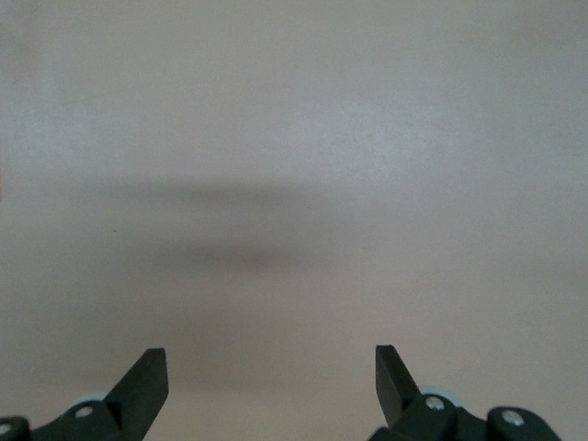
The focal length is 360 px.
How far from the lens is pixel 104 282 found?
54.2 cm

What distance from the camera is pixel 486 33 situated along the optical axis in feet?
1.552

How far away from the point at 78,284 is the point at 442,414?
58.4 centimetres

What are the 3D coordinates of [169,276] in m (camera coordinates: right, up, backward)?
(-0.192, -0.082, -0.537)

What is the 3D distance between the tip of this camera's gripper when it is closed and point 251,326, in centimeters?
39.9

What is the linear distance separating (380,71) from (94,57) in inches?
15.71

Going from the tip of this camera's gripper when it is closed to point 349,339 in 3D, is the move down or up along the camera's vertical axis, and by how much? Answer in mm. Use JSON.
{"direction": "down", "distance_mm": 121}

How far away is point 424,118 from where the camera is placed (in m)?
0.492

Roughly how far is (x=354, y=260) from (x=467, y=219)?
173 mm

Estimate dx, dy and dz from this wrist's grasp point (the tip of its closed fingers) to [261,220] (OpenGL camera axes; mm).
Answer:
(-40, 61, -357)

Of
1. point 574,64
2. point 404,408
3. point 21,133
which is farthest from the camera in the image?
point 21,133

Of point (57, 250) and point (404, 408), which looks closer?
point (404, 408)

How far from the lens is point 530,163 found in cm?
49.7

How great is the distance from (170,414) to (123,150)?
424 millimetres

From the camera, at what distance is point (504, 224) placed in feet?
1.679

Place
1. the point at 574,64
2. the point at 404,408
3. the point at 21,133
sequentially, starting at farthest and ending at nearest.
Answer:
the point at 21,133, the point at 574,64, the point at 404,408

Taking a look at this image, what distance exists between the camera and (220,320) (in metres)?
0.545

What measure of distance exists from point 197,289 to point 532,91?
0.555m

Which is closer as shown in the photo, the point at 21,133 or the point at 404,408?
the point at 404,408

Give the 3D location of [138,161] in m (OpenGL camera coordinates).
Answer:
(-0.229, 0.088, -0.512)

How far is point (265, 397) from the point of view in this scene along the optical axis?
0.563m

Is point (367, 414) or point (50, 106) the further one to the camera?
point (367, 414)

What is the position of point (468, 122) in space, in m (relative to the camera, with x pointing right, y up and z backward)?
(0.239, 0.138, -0.492)

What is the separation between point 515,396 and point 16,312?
2.604ft

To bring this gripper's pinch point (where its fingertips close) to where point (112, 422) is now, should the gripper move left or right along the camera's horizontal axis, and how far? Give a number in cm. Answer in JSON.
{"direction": "left", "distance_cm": 4.1}

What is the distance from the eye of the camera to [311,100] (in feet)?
1.619

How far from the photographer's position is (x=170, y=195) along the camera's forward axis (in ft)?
1.701
